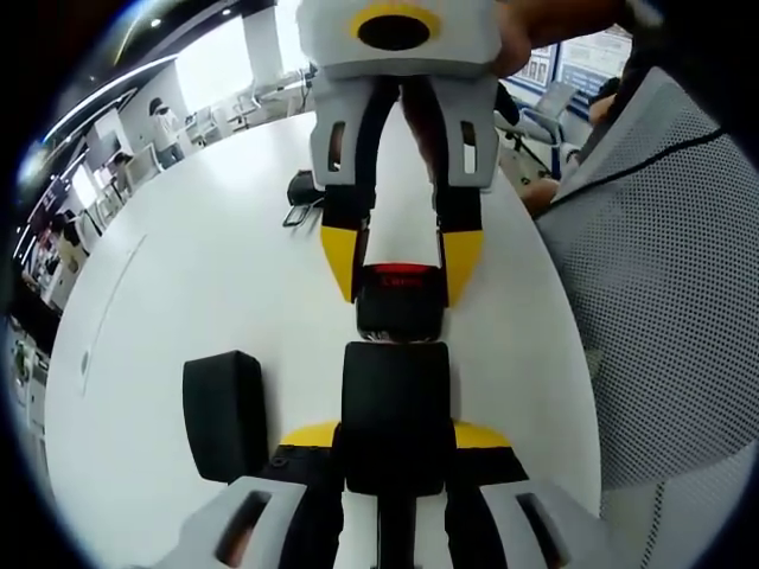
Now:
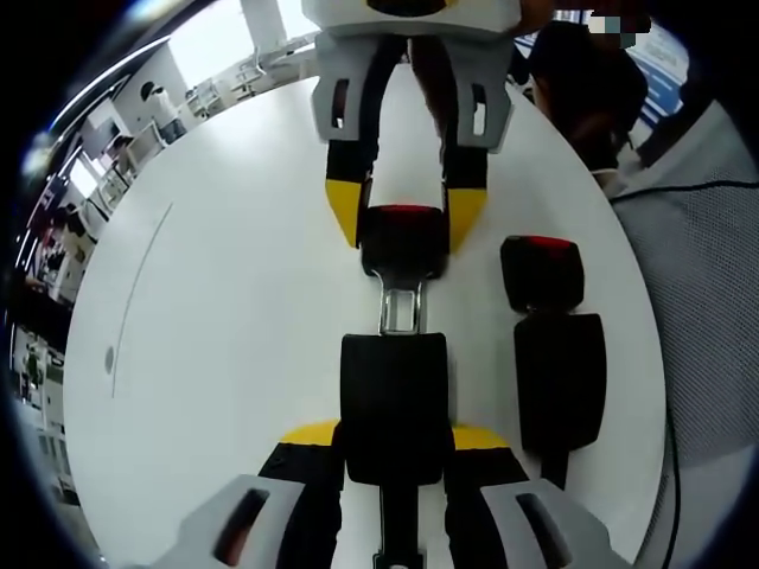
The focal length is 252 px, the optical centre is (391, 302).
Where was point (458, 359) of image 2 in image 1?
[301, 389]
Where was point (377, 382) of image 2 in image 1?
[213, 392]
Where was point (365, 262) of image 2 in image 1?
moved
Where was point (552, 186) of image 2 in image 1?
hidden
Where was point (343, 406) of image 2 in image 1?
on the gripper
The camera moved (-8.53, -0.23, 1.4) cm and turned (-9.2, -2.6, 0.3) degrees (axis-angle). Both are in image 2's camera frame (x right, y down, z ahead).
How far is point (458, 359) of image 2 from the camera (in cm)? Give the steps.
Match in image 1: (301, 389)
Lens distortion: too large to triangulate
Estimated depth ≈ 13.5 cm
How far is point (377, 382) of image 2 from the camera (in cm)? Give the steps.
Match in image 1: (213, 392)
Lens distortion: too large to triangulate
Estimated depth ≈ 10.2 cm
